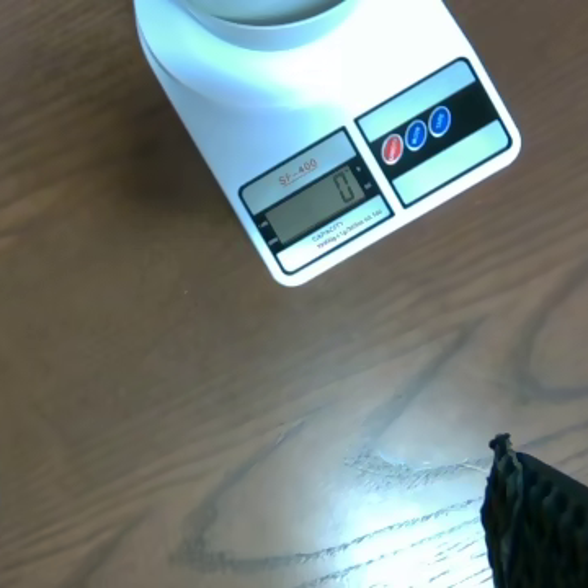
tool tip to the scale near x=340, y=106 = 23.6 cm.
